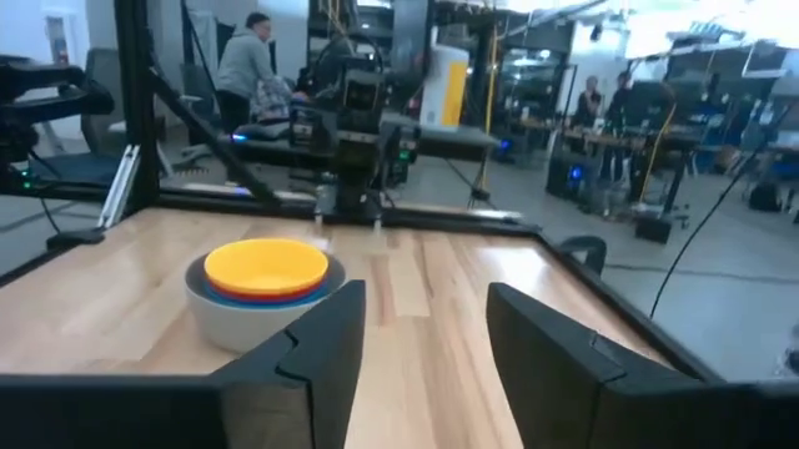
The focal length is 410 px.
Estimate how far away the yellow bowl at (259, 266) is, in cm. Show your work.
Physical span ≈ 11.6 cm
Opposite edges: (205, 266), (327, 266)
Apparent span = 327 − 205 = 122 px
Distance = focal length × physical span ÷ apparent span = 410 × 11.6 ÷ 122 = 39.0 cm
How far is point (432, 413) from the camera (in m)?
0.335
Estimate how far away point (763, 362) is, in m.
2.068
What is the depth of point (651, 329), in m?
0.479
